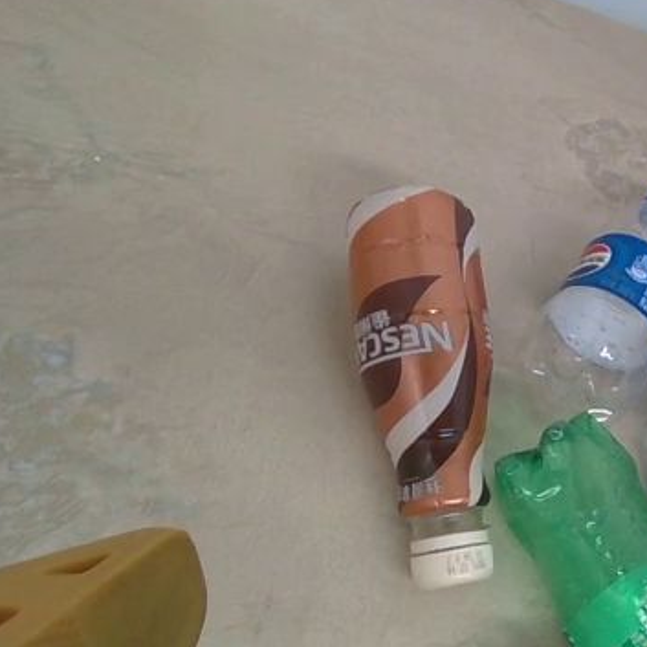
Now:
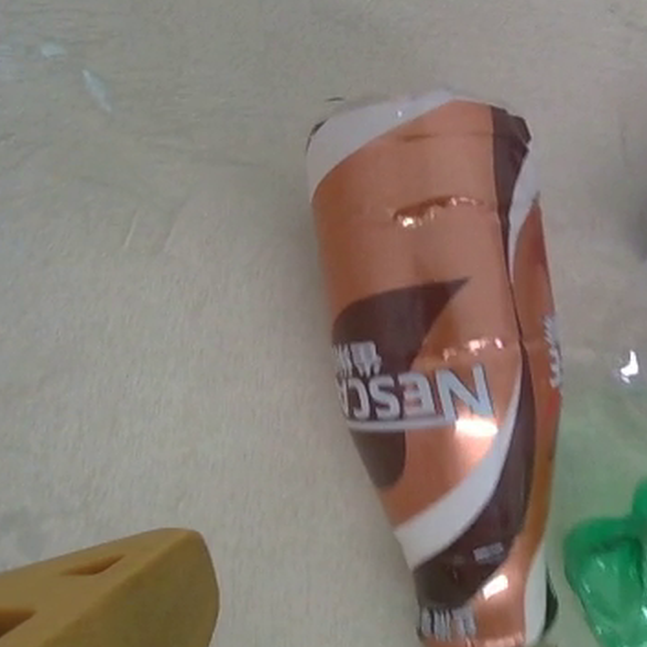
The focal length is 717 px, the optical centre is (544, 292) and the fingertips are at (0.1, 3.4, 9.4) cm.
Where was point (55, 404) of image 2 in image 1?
[176, 363]
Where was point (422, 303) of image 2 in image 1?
[414, 286]
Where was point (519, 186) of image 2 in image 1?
[469, 238]
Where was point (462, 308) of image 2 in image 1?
[437, 290]
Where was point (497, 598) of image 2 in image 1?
[453, 468]
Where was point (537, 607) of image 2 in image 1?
[477, 482]
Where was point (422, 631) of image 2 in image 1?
[403, 501]
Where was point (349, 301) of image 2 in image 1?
[370, 291]
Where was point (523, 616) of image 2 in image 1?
[468, 484]
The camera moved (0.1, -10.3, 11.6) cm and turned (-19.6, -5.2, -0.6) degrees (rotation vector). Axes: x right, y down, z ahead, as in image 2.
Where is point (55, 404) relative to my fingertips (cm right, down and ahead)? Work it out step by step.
In image 1: (176, 363)
Lens distortion: small
Corrected for the turn = (176, 363) rotated by (19.6, 5.2, 0.6) degrees = (248, 112)
Disparity in y = 112 - 404 = -292 px
Pixels from centre = 112 - 292 = -180 px
Depth = (focal length * move down - pixels from centre * move ahead) / disparity = (717 * (-10.3) - (-180) * 11.6) / (-292) = (-7385.1 - (-2088)) / (-292) = -5297.1 / (-292) = 18.1 cm
Right of the camera: about -12.5 cm
Down from the camera: about 2.9 cm
From the fingertips = (right, down, depth) - fingertips = (-12.5, 2.9, 18.1) - (0.1, 3.4, 9.4) = (-12.6, -0.5, 8.7) cm
Between the fingers? no
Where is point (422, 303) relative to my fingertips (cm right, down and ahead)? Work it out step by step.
In image 1: (414, 286)
Lens distortion: small
Corrected for the turn = (414, 286) rotated by (19.6, 5.2, 0.6) degrees = (476, 30)
Disparity in y = 30 - 303 = -273 px
Pixels from centre = 30 - 292 = -262 px
Depth = (focal length * move down - pixels from centre * move ahead) / disparity = (717 * (-10.3) - (-262) * 11.6) / (-273) = (-7385.1 - (-3039.2)) / (-273) = -4345.9 / (-273) = 15.9 cm
Right of the camera = (x - centre x) * depth / focal length = (422 - 544) * 15.9 / 717 = -2.7 cm
Down from the camera = (y - centre y) * depth / focal length = (303 - 292) * 15.9 / 717 = 0.2 cm
From the fingertips = (right, down, depth) - fingertips = (-2.7, 0.2, 15.9) - (0.1, 3.4, 9.4) = (-2.8, -3.2, 6.5) cm
Between the fingers? no
